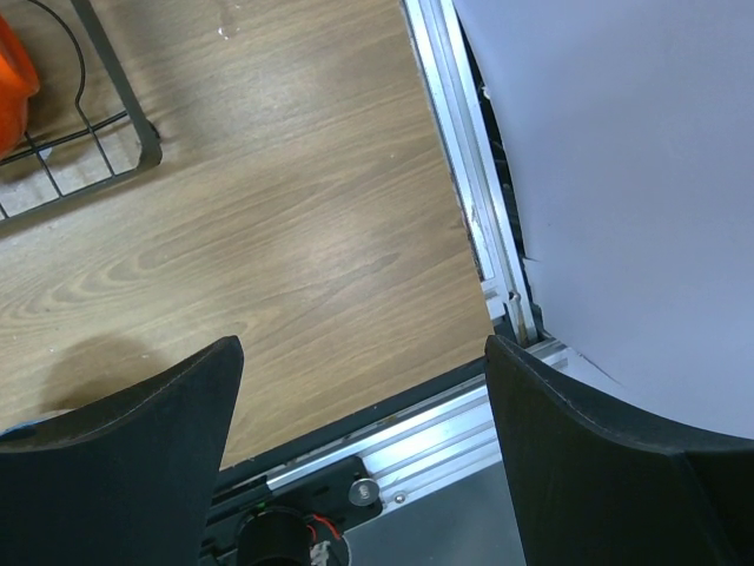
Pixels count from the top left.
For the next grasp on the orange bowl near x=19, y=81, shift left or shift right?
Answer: I'm going with left.
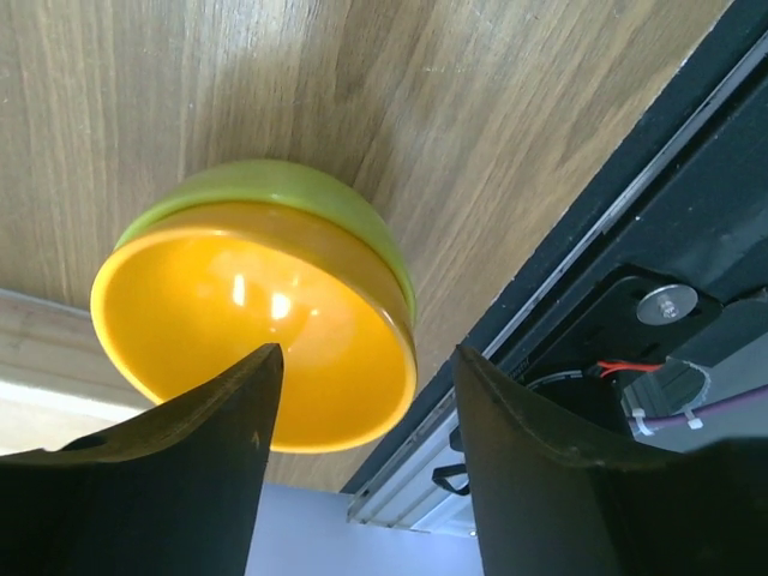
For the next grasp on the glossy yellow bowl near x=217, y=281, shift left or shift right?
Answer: I'm going with left.
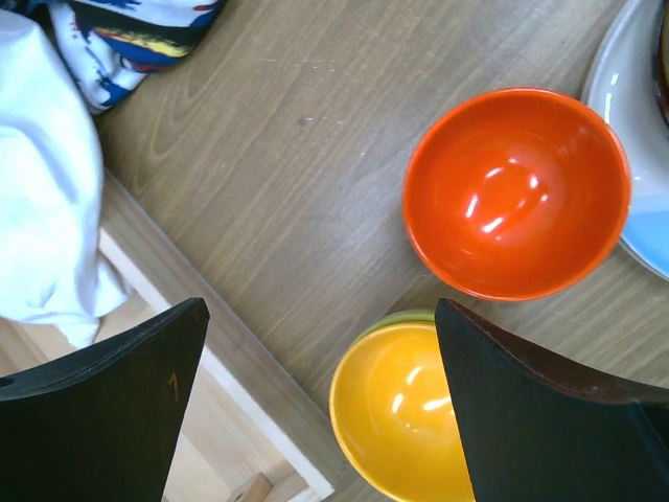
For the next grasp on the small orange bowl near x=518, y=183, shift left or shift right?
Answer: I'm going with right.
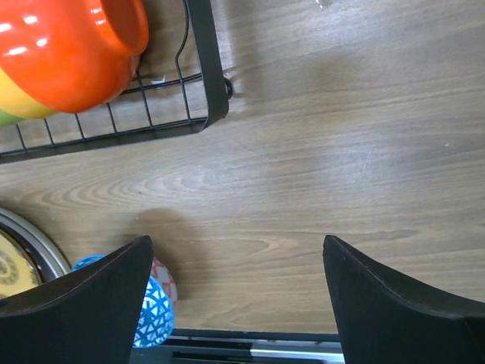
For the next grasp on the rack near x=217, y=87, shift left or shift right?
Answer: I'm going with left.
